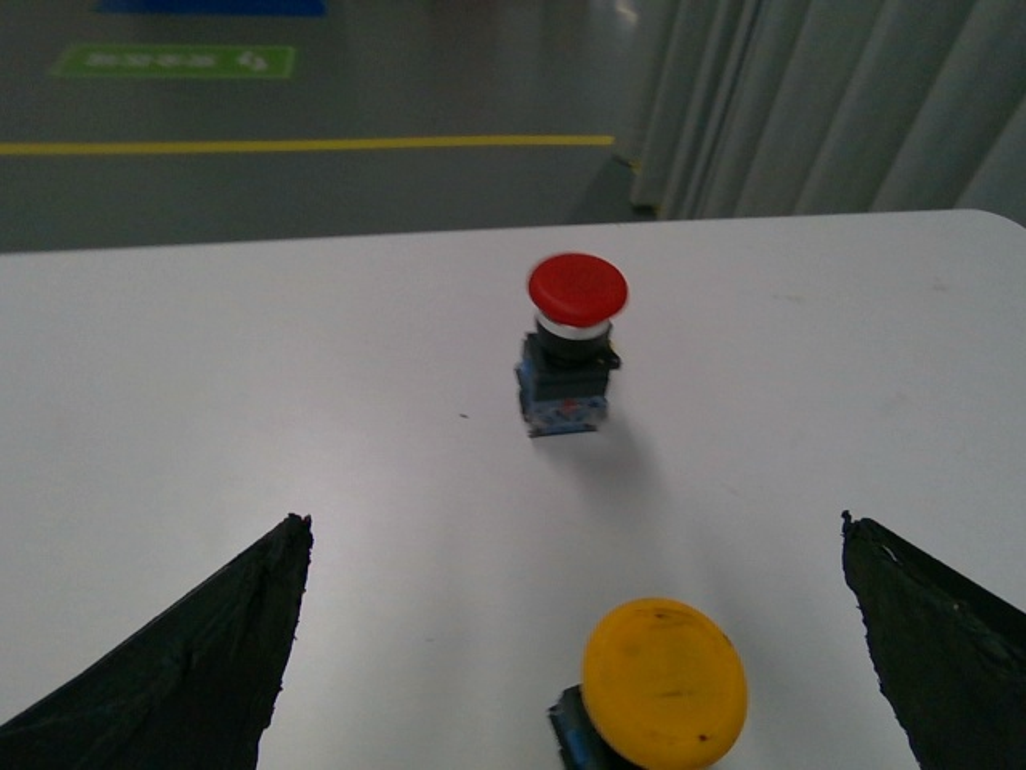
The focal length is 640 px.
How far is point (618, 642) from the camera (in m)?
0.15
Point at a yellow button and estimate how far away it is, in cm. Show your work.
Pixel: (662, 679)
Edge pixels: (581, 684), (746, 684)
Size in pixels = 746 − 581 = 165 px
True size ≈ 3.7 cm
Depth = focal length × true size ÷ size in pixels = 640 × 3.7 ÷ 165 = 14.4 cm
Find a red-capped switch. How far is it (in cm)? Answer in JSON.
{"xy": [574, 345], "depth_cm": 24.4}
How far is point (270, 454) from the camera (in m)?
0.27
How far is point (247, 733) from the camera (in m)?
0.08
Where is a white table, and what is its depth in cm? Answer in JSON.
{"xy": [239, 400], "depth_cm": 28.6}
